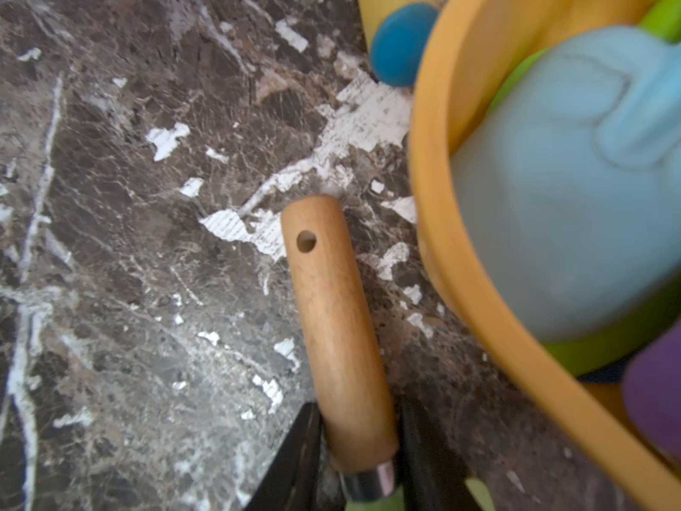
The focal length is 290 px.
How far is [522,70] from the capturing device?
3.77 inches

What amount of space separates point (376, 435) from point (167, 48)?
171mm

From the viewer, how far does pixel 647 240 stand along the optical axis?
0.071 m

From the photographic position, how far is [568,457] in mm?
96

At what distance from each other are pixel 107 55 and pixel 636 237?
0.696ft

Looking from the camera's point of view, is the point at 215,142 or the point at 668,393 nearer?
the point at 668,393

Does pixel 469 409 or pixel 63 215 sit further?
pixel 63 215

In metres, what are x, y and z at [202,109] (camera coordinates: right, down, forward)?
(-0.060, -0.059, 0.128)

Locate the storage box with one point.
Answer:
(437,266)

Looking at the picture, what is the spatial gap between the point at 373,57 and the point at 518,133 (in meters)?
0.051

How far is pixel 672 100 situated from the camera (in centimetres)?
6.8

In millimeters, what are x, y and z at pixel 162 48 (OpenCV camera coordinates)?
(-80, -88, 135)

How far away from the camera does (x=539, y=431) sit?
9.8cm

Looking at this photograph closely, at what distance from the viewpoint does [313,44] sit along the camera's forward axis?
5.05 inches

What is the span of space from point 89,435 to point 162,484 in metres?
0.034

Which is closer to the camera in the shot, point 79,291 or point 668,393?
point 668,393

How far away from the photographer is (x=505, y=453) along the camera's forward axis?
0.098 metres

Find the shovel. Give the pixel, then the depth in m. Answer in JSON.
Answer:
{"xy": [334, 310], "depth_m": 0.090}

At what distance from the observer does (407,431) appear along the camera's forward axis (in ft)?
0.257
